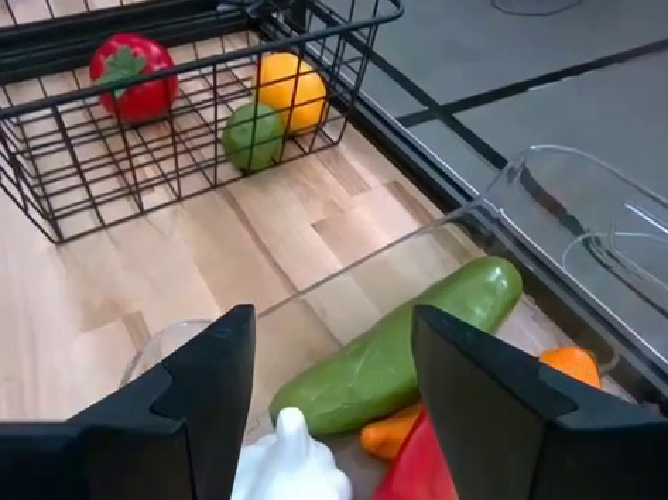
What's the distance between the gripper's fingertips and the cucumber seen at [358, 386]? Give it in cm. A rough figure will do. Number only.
12
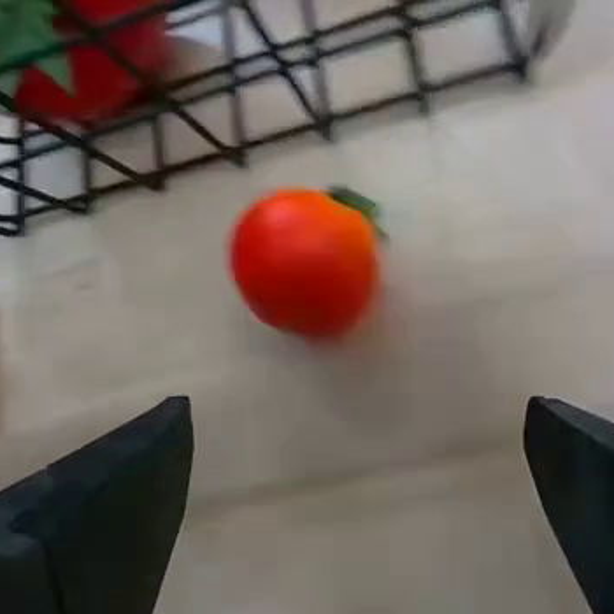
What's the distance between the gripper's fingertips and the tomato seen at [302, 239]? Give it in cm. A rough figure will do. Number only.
4
